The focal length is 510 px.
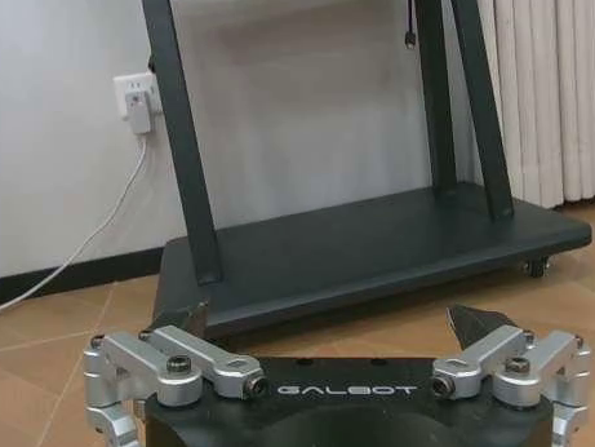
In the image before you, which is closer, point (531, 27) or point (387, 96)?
point (531, 27)

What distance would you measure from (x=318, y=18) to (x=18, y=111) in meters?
0.65

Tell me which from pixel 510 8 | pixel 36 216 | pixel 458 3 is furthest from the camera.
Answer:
pixel 36 216

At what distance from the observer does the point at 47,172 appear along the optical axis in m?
1.06

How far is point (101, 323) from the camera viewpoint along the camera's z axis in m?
0.95

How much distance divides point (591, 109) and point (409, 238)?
1.765ft

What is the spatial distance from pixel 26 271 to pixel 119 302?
0.26 metres

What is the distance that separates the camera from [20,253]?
1101 millimetres

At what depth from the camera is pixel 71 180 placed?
3.532 feet

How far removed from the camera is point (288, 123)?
1.11 meters

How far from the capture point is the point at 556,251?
782 millimetres

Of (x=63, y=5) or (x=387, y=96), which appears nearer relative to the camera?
(x=63, y=5)

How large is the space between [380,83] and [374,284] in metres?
0.56

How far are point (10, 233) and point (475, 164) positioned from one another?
1031 millimetres

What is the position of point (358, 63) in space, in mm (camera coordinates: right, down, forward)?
(135, -356, 1104)

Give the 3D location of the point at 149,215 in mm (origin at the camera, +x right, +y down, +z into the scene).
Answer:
(-328, -20, 1121)

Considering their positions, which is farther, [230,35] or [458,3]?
[230,35]

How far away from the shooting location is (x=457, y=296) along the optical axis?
826mm

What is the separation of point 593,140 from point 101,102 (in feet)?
3.44

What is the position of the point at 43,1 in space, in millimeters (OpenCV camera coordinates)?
(-503, -439, 977)

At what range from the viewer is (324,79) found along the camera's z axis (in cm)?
110.1

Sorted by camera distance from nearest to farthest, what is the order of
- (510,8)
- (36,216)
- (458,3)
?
1. (458,3)
2. (510,8)
3. (36,216)

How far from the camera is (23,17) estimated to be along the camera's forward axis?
3.210ft
